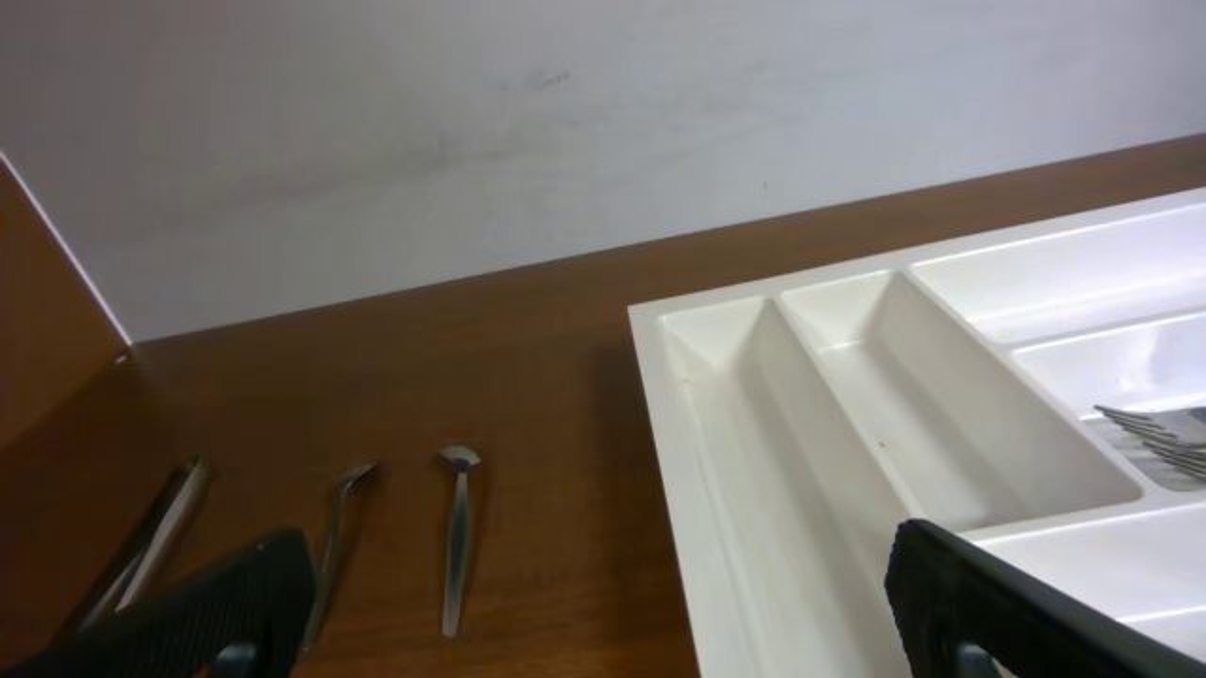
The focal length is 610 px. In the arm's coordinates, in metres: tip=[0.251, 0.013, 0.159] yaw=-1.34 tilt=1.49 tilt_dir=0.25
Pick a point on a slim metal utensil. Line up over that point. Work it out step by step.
Slim metal utensil: at (462, 458)
Going straight down, the gripper lands: below the image
Gap right in the image: about -0.125 m
Gap up in the image: about 0.229 m
Image right, in the arm's axes = (cos(yaw), sin(yaw)) = (cos(-1.34), sin(-1.34)) = (0.229, -0.973)
Image up, in the arm's axes = (-sin(yaw), cos(yaw)) = (0.973, 0.229)
Move = gap right * image right + gap up * image up = -0.125 * (0.229, -0.973) + 0.229 * (0.973, 0.229) = (0.194, 0.174) m
Target = tip + move = (0.251, 0.013) + (0.194, 0.174) = (0.445, 0.187) m
Distance to move = sqrt(0.194^2 + 0.174^2) = 0.261 m
Already lined up (within 0.02 m)? 0.261 >= 0.02, so no
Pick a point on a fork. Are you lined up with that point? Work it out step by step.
Fork: at (1174, 426)
Going straight down, the gripper lands: below the image
Gap right in the image: about 0.256 m
Gap up in the image: about 0.173 m
Image right, in the arm's axes = (cos(yaw), sin(yaw)) = (cos(-1.34), sin(-1.34)) = (0.229, -0.973)
Image up, in the arm's axes = (-sin(yaw), cos(yaw)) = (0.973, 0.229)
Move = gap right * image right + gap up * image up = 0.256 * (0.229, -0.973) + 0.173 * (0.973, 0.229) = (0.227, -0.209) m
Target = tip + move = (0.251, 0.013) + (0.227, -0.209) = (0.478, -0.196) m
Distance to move = sqrt(0.227^2 + (-0.209)^2) = 0.309 m
Lined up (within 0.02 m)? 0.309 >= 0.02, so no
